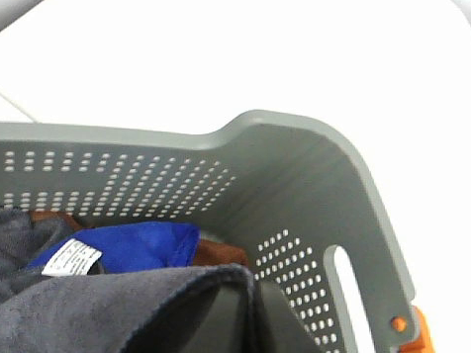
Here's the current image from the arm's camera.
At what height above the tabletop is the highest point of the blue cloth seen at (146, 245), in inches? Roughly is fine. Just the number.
3

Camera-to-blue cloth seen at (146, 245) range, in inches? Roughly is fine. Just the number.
14

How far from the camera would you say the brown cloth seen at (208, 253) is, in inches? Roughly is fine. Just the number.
16

